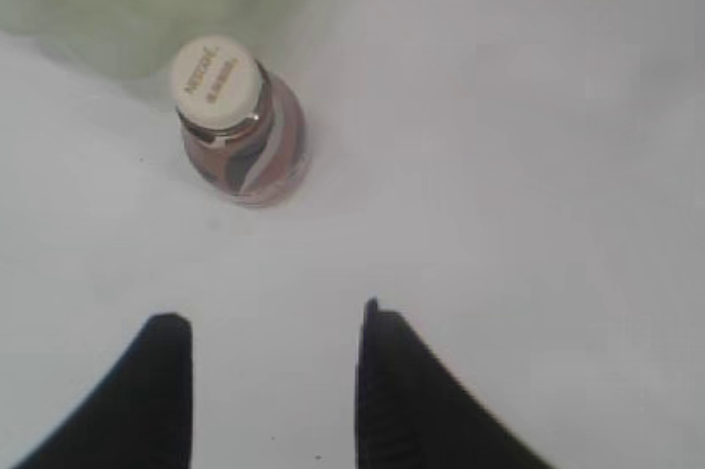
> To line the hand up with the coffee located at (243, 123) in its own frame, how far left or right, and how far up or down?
left 0.9 centimetres, down 2.7 centimetres
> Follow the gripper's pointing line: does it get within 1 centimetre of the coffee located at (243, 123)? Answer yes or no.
no
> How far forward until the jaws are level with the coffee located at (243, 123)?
18.9 centimetres
